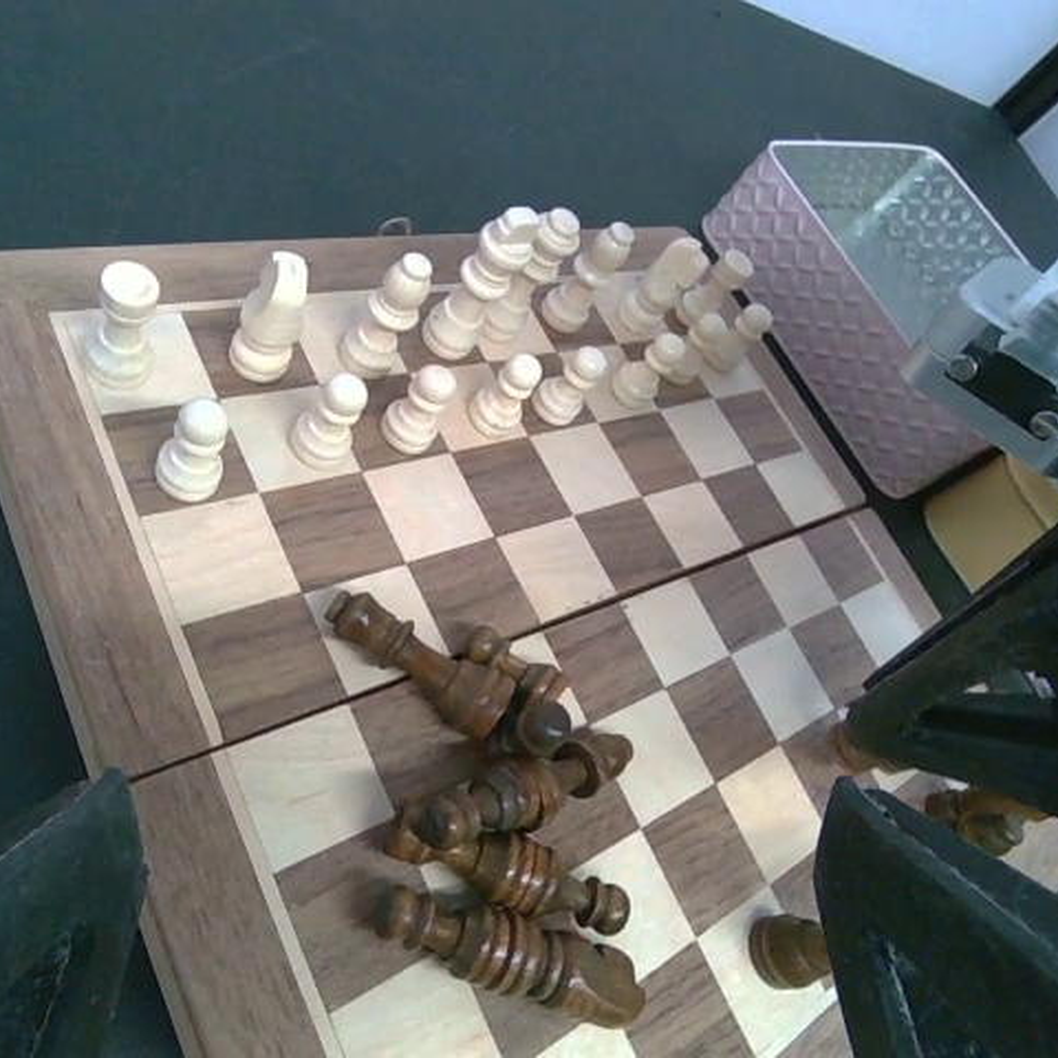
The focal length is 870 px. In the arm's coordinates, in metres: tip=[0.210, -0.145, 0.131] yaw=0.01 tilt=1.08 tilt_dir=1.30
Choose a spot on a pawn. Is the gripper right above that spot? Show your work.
Pawn: at (320, 439)
Going straight down, the gripper lands at: (254, 939)
Offset right in the image ~ -0.002 m
Offset up in the image ~ 0.119 m
Image right, in the arm's axes = (cos(yaw), sin(yaw)) = (cos(0.01), sin(0.01)) = (1.000, 0.010)
Image up, in the arm's axes = (-sin(yaw), cos(yaw)) = (-0.010, 1.000)
Move = offset right * image right + offset up * image up = -0.002 * (1.000, 0.010) + 0.119 * (-0.010, 1.000) = (-0.003, 0.119) m
Target = tip + move = (0.210, -0.145) + (-0.003, 0.119) = (0.207, -0.026) m
Length of the move = sqrt((-0.003)**2 + 0.119**2) = 0.119 m
Lined up (within 0.02 m)? 0.119 >= 0.02, so no
